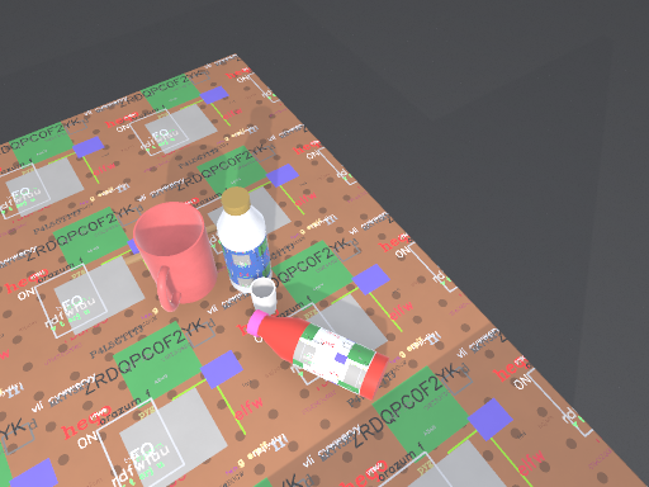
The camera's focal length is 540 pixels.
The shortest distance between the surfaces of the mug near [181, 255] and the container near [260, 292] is 5.9 cm.
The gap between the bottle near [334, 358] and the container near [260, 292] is 0.5 cm.
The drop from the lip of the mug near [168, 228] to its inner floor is 10.0 cm.
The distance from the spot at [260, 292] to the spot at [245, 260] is 6.0 cm.
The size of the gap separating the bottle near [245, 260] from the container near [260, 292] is 1.0 cm.
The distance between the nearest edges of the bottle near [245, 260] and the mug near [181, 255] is 1.5 cm.
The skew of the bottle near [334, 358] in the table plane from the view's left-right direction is 26 deg.
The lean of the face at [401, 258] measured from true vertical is 90 deg.
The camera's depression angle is 55 deg.
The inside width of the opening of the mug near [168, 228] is 7.5 cm.
